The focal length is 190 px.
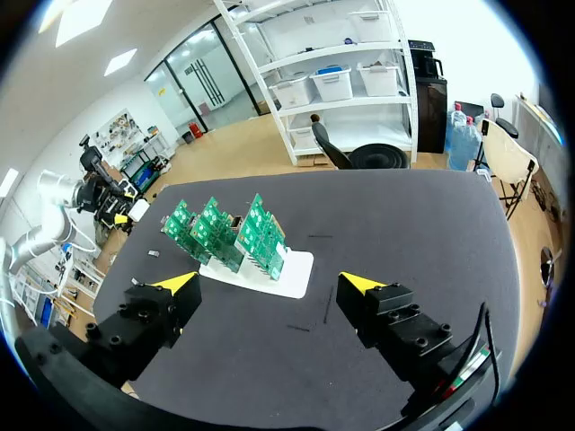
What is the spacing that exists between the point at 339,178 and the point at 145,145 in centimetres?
455.2

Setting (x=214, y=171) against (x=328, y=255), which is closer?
(x=328, y=255)

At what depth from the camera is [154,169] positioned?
3.450m

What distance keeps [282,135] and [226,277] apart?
4.897 feet

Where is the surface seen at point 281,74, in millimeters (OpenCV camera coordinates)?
(56, -1327, 1523)

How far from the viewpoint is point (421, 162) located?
1176mm

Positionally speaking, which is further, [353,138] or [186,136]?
[186,136]

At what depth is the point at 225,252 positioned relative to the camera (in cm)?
27.1

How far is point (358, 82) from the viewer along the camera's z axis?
1.273m

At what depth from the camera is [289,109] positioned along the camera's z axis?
4.471 ft

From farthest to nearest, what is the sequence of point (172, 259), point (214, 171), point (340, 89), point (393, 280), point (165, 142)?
point (165, 142), point (214, 171), point (340, 89), point (172, 259), point (393, 280)

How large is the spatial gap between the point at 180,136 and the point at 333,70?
4.488 metres

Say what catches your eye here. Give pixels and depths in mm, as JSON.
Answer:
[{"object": "white holder", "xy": [296, 275], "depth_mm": 280}]

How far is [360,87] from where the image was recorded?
3.936 feet

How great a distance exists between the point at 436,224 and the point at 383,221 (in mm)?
101

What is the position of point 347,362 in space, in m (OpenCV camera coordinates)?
(0.090, 0.193, 0.169)

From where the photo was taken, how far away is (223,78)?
2.880m

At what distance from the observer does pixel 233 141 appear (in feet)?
9.600
